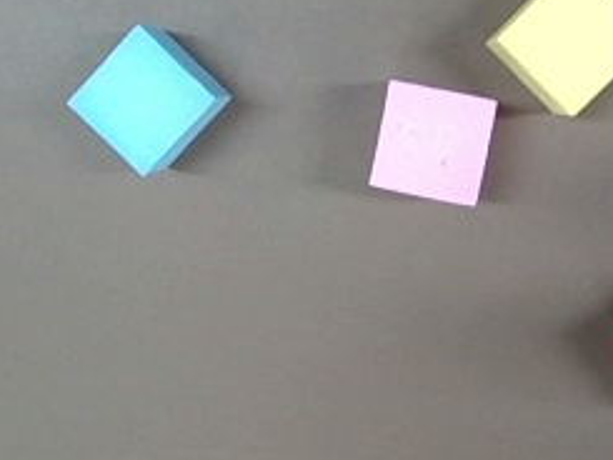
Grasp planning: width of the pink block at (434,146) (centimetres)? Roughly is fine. 6
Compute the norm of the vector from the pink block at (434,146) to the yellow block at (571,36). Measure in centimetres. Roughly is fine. 9
